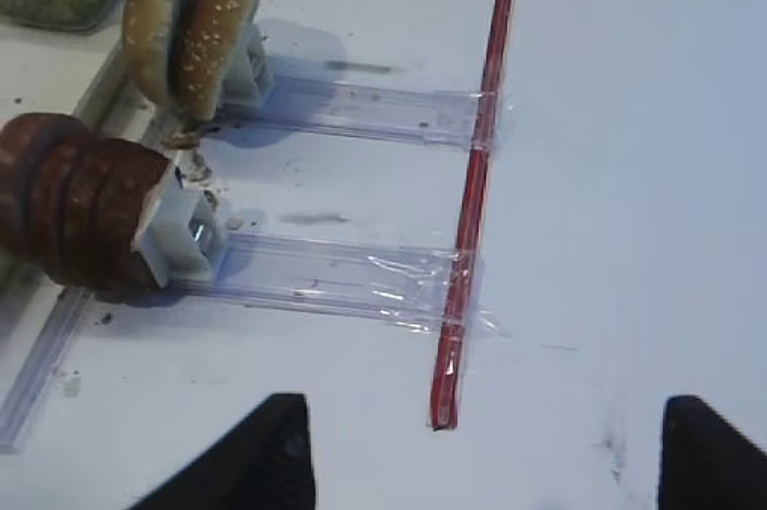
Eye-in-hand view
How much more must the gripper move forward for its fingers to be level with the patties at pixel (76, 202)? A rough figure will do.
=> Approx. 17 cm.
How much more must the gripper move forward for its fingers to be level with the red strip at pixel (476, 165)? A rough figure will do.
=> Approx. 27 cm.
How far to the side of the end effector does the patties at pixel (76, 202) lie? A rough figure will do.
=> Left 15 cm.
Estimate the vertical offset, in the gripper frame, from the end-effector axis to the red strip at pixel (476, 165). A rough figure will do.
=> Down 3 cm.
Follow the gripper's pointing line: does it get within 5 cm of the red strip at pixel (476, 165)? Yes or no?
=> Yes.
